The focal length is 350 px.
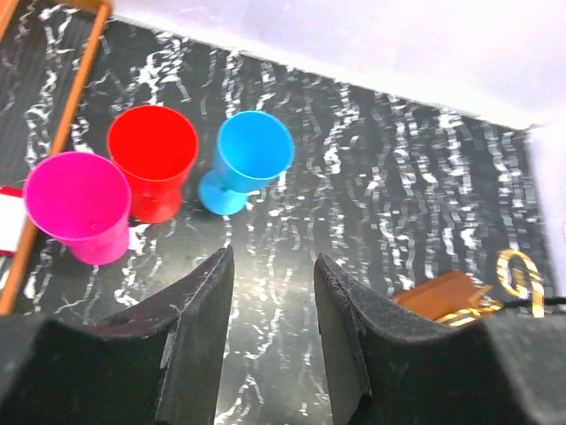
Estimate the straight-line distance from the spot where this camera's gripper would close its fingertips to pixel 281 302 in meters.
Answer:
0.38

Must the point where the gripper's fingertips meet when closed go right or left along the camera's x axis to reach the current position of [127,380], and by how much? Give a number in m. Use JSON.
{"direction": "left", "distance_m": 0.022}

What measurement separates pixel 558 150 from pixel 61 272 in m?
1.03

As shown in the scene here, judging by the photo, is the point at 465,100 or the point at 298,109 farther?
the point at 465,100

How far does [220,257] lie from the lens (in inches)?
5.22

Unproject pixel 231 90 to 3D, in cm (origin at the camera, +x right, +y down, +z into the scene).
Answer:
(-7.6, -20.7, 57.9)

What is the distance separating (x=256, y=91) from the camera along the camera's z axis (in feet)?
1.95

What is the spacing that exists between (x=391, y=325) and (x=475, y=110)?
0.86 meters

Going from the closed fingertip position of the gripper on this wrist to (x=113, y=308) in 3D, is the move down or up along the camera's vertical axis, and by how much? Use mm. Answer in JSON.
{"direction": "down", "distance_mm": 98}

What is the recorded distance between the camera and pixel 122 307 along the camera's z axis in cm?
43.5

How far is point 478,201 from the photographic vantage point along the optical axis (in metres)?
0.71

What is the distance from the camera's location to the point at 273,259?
52.4cm

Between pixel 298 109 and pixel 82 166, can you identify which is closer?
pixel 82 166

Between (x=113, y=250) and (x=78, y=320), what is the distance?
0.10 metres

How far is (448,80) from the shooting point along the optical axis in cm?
69.9

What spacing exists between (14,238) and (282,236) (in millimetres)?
344

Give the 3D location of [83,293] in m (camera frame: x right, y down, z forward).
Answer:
(-0.238, 0.097, 0.425)

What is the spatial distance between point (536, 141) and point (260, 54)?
71.5 cm

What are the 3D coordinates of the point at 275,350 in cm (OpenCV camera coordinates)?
(-0.2, 19.0, 48.7)

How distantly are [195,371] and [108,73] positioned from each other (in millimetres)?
545

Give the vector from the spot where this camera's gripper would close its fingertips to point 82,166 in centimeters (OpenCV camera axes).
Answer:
(-17.9, -6.5, 17.2)

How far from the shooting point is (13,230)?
0.40 metres

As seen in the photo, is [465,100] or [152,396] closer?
[152,396]

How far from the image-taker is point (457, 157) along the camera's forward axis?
0.73 meters

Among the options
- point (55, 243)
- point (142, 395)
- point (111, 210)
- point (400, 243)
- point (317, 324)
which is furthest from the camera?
point (400, 243)

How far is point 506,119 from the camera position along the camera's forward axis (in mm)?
812

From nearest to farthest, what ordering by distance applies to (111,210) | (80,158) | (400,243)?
(80,158)
(111,210)
(400,243)
